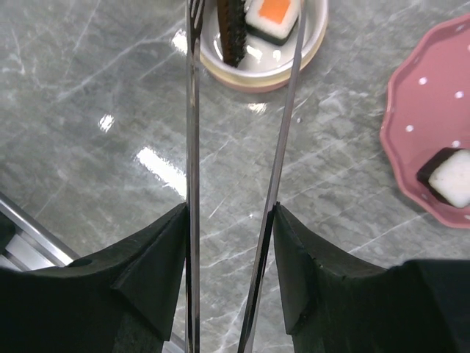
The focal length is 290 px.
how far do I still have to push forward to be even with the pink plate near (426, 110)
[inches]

5.3 inches

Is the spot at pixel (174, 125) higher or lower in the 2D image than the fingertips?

higher

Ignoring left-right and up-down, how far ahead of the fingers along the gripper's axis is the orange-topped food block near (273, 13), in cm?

17.6 centimeters

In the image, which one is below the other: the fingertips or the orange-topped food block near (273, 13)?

the fingertips

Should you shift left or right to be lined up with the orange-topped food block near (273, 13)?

right

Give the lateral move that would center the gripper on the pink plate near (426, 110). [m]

right by 0.176 meters

